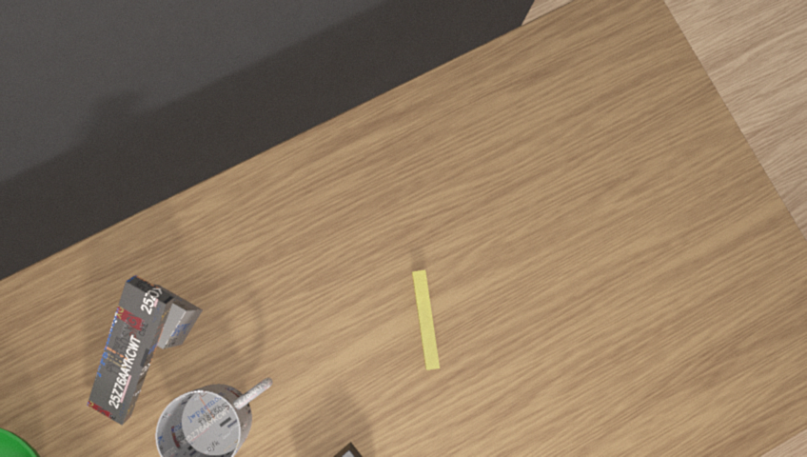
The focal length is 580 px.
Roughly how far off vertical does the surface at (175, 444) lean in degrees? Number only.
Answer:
3
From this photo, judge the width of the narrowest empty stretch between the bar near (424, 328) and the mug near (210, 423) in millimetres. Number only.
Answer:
166
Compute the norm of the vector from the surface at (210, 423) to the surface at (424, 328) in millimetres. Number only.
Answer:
257
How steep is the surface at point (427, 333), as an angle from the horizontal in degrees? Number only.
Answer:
1
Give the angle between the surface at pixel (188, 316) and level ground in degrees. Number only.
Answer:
90
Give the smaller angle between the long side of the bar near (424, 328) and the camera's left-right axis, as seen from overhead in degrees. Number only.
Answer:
82
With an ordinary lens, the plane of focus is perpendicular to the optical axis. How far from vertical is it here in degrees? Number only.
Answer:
83
